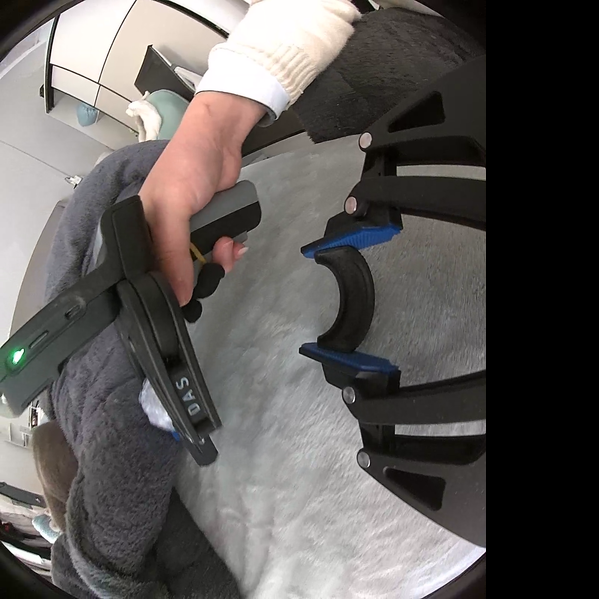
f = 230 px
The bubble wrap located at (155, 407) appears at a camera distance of 133 mm.
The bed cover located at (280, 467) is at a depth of 114 mm.
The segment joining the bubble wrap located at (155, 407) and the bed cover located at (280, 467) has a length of 90 mm.
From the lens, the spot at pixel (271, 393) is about 142 mm away.
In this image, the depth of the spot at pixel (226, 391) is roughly 176 mm.
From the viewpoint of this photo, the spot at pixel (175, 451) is 179 mm away.
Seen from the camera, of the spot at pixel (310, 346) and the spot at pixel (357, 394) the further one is the spot at pixel (310, 346).
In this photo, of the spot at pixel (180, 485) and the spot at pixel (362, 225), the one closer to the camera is the spot at pixel (362, 225).
